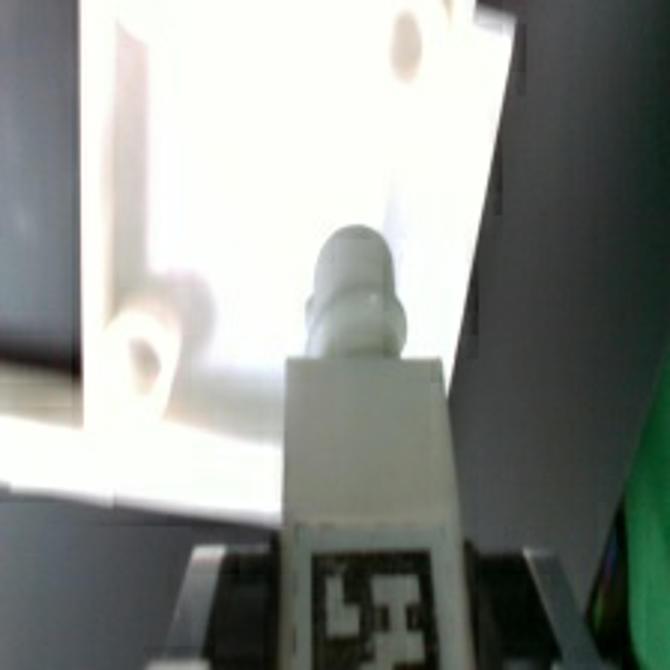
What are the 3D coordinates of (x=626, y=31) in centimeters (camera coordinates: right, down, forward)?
(14.9, -8.7, 24.6)

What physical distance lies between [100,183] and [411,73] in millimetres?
157

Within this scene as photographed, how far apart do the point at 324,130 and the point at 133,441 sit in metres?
0.134

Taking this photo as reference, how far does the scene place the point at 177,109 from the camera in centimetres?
23.0

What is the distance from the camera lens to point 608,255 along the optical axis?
0.913 ft

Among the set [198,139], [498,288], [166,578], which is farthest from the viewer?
[166,578]

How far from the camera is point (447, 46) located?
23.2 cm

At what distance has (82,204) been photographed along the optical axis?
23.6 cm

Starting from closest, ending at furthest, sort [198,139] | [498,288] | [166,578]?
1. [198,139]
2. [498,288]
3. [166,578]

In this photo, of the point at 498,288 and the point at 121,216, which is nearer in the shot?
the point at 121,216

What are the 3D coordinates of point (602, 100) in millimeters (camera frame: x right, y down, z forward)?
(141, -69, 254)

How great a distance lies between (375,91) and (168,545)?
201mm

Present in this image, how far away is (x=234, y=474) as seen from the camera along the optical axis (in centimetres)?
25.7

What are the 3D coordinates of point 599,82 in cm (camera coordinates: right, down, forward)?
(13.8, -7.4, 25.1)

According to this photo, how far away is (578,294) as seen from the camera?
0.283m

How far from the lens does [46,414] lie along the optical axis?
25.4 cm

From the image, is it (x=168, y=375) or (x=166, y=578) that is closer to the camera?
(x=168, y=375)

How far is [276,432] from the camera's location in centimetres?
25.3

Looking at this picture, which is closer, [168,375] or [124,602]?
[168,375]

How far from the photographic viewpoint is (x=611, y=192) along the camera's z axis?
268 millimetres

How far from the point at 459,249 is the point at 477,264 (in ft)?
0.127

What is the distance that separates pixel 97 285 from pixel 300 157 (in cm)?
11.1
